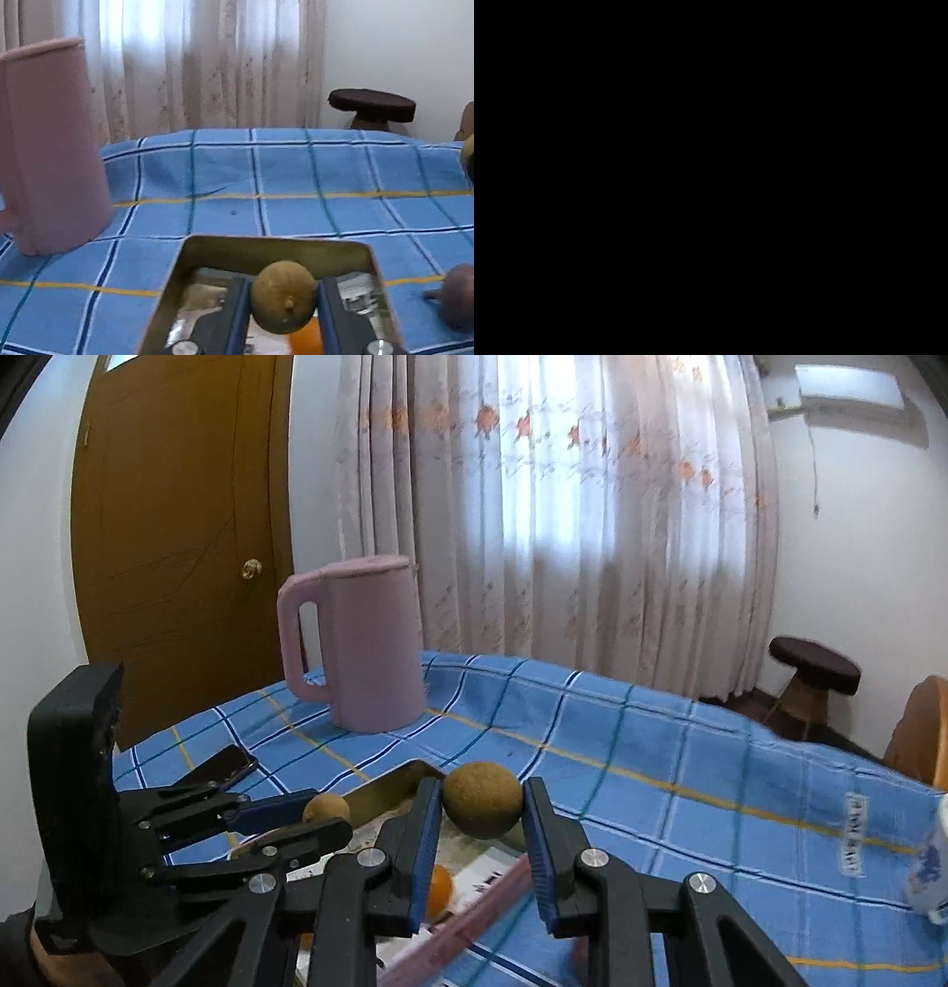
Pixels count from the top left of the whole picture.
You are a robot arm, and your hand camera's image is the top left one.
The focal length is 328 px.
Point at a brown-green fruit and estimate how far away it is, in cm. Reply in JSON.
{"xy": [284, 295], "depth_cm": 11.0}
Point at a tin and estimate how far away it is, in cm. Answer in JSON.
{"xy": [163, 310], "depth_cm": 19.9}
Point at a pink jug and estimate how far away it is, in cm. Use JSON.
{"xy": [35, 150], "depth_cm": 24.3}
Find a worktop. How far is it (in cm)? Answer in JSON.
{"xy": [293, 181], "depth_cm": 41.4}
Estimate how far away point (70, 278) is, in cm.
25.2
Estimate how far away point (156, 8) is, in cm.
99.1
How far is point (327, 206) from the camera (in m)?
0.390
